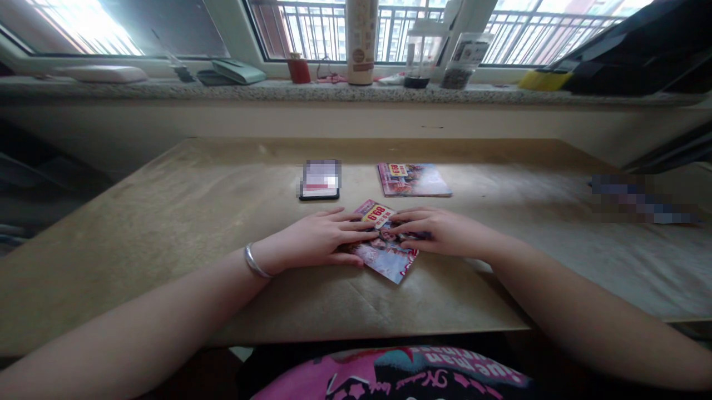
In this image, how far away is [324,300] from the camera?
22.0 cm

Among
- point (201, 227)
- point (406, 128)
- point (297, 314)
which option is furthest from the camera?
point (406, 128)

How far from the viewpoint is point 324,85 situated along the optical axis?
1.439ft

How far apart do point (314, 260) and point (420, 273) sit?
147 millimetres

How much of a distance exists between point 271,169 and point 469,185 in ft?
1.50

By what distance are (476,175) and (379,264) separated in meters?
0.36

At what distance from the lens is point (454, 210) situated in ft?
1.10

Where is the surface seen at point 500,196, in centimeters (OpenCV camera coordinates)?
(28.8, -1.3, 37.0)

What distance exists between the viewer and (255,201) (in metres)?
0.34

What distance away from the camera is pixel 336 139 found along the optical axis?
54.4 cm

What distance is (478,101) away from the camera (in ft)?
1.48

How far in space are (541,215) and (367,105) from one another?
1.796 ft

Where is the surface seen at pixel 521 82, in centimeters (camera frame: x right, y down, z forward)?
(41.0, -40.5, 45.6)

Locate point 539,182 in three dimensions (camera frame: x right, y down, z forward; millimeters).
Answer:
(408, -57, 409)

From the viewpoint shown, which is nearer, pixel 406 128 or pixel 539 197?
pixel 539 197

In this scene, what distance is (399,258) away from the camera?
25.5cm

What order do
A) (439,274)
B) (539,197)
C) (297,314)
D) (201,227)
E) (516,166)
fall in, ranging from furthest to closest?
(516,166)
(539,197)
(201,227)
(439,274)
(297,314)

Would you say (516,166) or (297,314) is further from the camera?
(516,166)

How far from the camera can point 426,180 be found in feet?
1.32

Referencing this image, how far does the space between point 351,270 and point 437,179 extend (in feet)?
1.03

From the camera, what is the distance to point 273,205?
0.34 meters

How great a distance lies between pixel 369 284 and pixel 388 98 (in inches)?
20.72

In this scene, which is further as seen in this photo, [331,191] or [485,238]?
[331,191]
